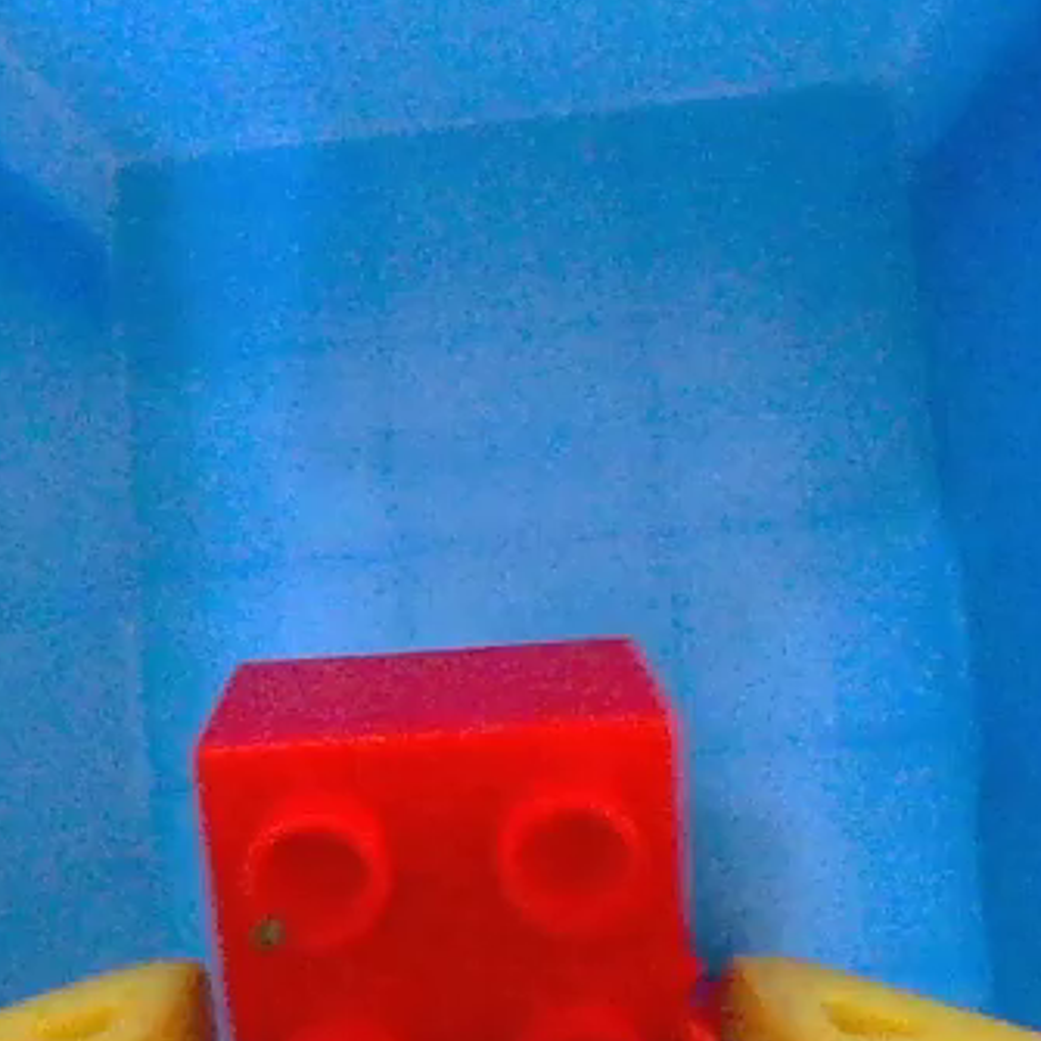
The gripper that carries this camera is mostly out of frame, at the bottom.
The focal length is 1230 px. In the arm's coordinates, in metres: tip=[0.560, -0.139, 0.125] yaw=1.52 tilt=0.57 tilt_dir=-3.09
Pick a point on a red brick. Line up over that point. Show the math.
Red brick: at (445, 967)
Going straight down, the gripper lands at: (465, 1025)
Error right in the picture ≈ 0.000 m
Error up in the picture ≈ 0.006 m
Picture right, in the arm's axes = (cos(yaw), sin(yaw)) = (cos(1.52), sin(1.52)) = (0.051, 0.999)
Picture up, in the arm's axes = (-sin(yaw), cos(yaw)) = (-0.999, 0.051)
Move = error right × picture right + error up × picture up = 0.000 × (0.051, 0.999) + 0.006 × (-0.999, 0.051) = (-0.006, 0.000) m
Target = tip + move = (0.560, -0.139) + (-0.006, 0.000) = (0.554, -0.139) m
Length of the move = √((-0.006)² + 0.000²) = 0.006 m
Lined up to begin with (within 0.02 m)? 0.006 < 0.02, so yes
